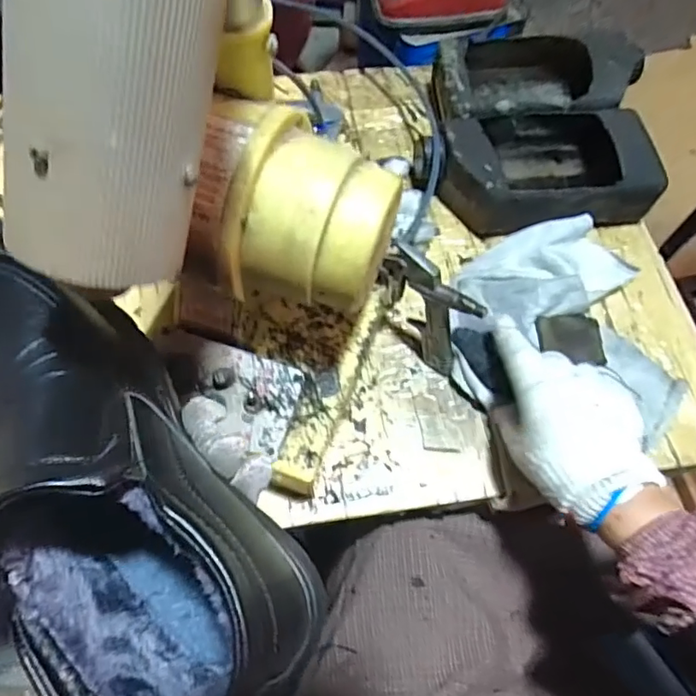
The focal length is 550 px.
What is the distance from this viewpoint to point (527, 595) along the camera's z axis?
46.9 cm

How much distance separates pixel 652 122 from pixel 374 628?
1.736 meters

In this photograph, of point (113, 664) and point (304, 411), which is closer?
point (113, 664)

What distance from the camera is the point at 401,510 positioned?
0.437 m

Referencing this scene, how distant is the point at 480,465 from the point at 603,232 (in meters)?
0.294

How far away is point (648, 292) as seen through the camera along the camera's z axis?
0.535m

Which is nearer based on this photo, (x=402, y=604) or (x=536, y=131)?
(x=402, y=604)

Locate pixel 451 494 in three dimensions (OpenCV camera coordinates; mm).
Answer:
(83, 118, 444)

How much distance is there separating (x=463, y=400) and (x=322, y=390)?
13.4 centimetres

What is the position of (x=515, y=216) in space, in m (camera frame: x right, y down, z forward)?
(0.158, -0.124, 0.522)

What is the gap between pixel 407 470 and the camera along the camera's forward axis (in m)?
0.450

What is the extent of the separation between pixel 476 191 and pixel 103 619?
0.446 m

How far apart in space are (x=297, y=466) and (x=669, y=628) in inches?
9.62

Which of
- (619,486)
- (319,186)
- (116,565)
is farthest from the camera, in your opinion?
(619,486)

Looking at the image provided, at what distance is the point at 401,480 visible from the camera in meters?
0.447

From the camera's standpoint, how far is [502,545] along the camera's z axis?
0.477 meters

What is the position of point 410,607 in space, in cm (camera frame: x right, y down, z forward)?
(4.9, 20.4, 43.5)

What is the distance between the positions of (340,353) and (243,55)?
21.5cm

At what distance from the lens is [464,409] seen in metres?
0.477

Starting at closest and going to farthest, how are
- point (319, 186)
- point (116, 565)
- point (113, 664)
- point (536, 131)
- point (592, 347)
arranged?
point (113, 664) < point (116, 565) < point (319, 186) < point (592, 347) < point (536, 131)

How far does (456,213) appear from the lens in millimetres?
561

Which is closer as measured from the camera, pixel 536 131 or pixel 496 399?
pixel 496 399

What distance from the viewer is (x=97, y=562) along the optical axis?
272mm
